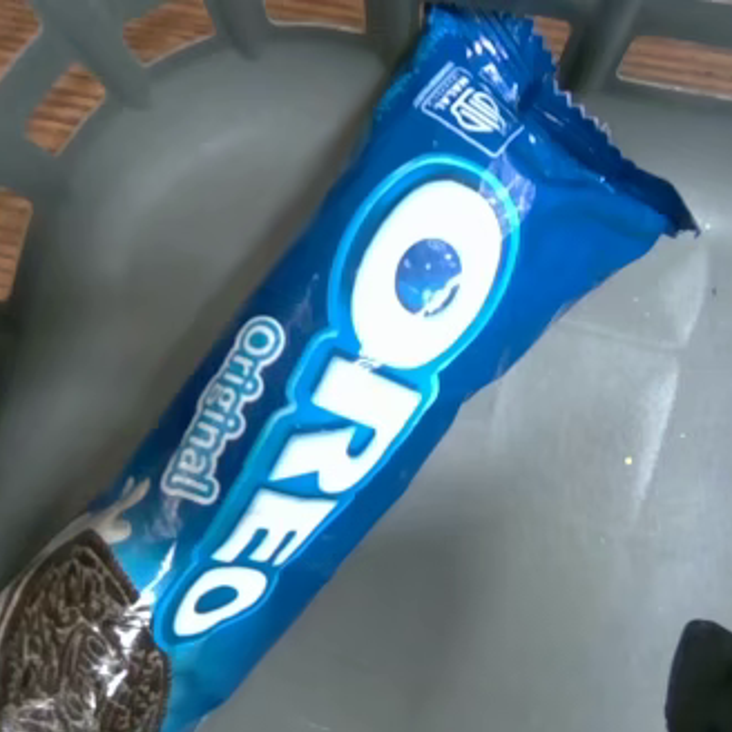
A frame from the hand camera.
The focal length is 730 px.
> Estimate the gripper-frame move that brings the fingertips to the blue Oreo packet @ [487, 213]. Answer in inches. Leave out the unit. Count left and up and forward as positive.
[-1.0, 2.0, 1.3]
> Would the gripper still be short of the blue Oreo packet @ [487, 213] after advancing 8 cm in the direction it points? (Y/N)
N
